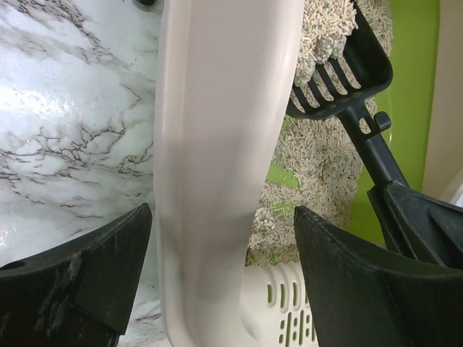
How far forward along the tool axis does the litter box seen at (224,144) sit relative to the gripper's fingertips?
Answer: ~10 mm
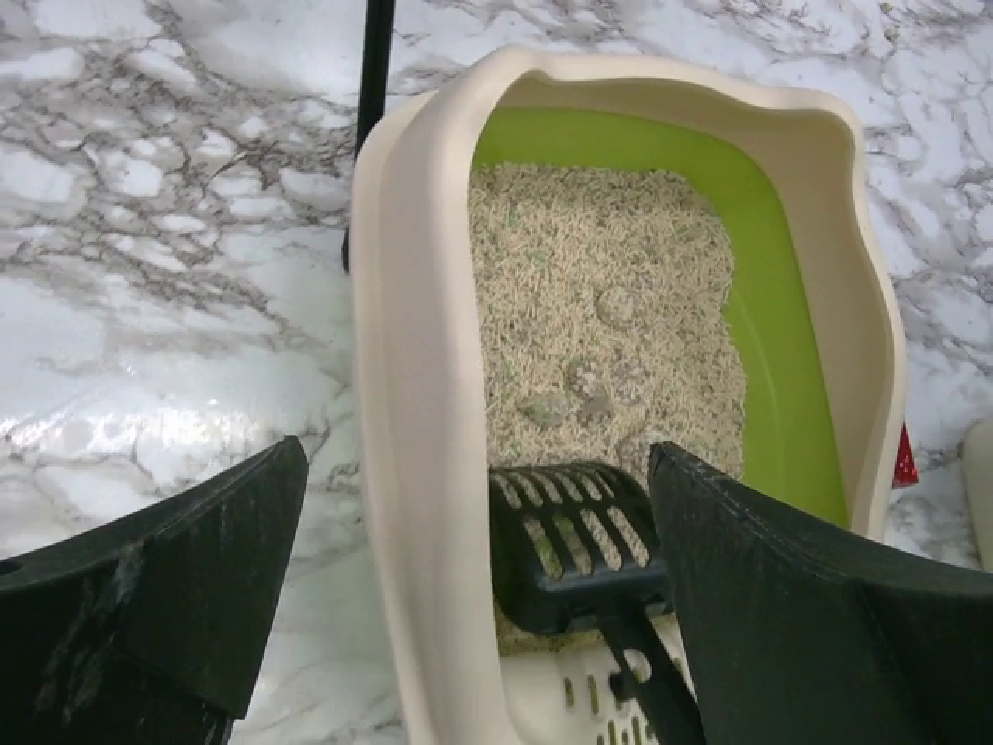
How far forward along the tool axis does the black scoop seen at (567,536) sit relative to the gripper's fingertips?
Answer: ~47 mm
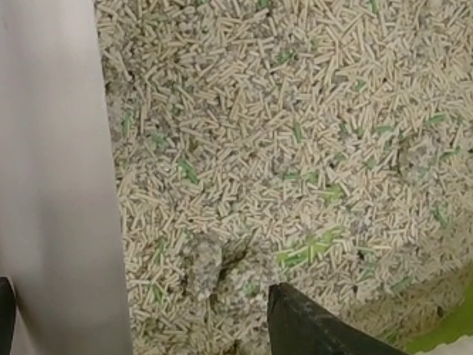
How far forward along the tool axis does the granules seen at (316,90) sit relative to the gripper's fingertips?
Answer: ~125 mm
